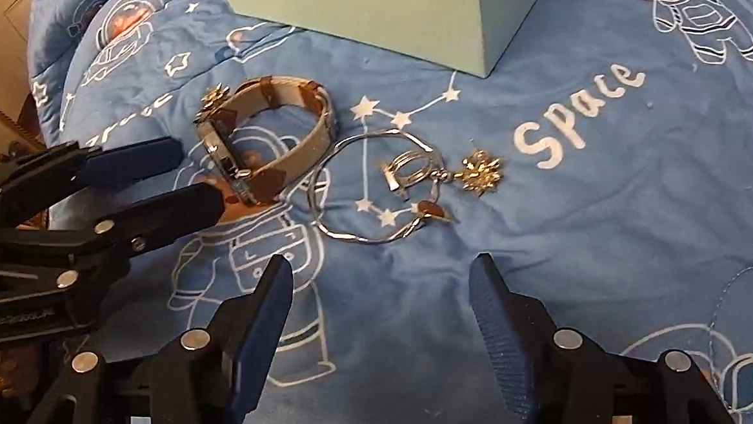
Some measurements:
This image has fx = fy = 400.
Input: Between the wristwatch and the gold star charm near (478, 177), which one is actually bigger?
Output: wristwatch
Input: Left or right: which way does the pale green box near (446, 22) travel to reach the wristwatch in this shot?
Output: left
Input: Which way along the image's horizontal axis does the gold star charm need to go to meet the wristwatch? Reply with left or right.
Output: left
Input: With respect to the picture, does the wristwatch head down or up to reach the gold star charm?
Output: down
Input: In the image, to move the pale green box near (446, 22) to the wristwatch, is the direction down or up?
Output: down
